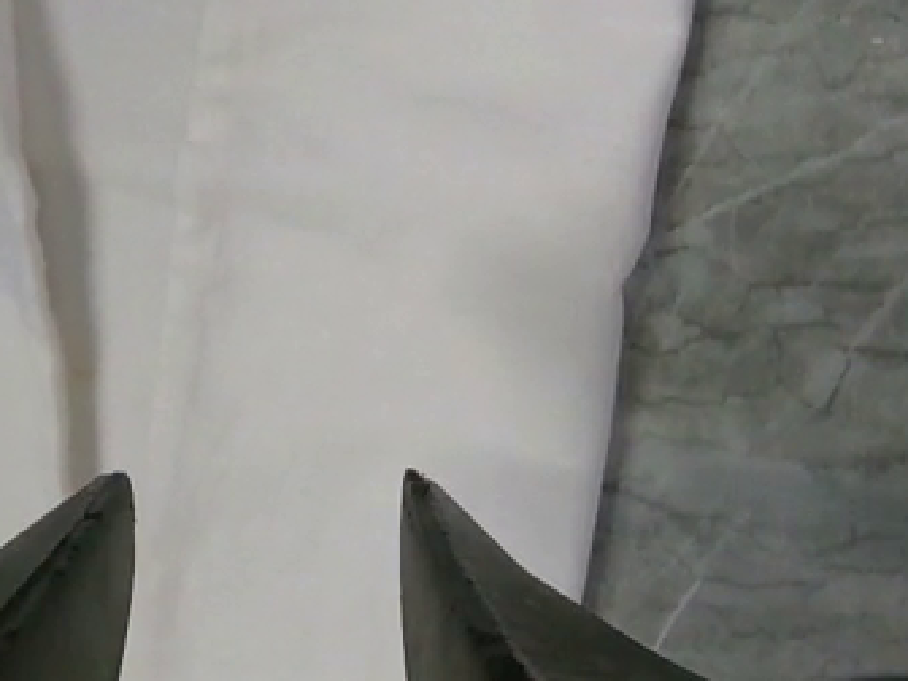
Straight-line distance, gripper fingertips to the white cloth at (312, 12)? 4.5 inches
